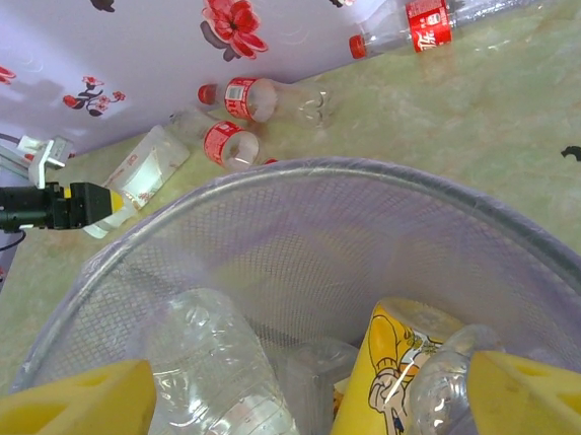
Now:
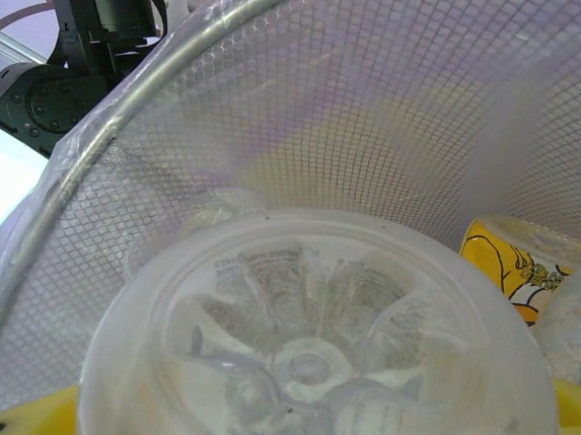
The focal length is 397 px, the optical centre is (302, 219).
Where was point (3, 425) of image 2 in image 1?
on the gripper
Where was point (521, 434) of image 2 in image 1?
on the gripper
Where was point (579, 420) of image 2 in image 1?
on the gripper
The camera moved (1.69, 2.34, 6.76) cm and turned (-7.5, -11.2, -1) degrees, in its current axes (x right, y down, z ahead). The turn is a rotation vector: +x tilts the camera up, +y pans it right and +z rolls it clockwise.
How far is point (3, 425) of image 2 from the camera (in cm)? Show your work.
In image 1: it moves with the camera, so can't triangulate
Estimated depth ≈ 6.3 cm
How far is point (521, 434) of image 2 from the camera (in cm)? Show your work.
In image 1: it moves with the camera, so can't triangulate
Estimated depth ≈ 5.8 cm
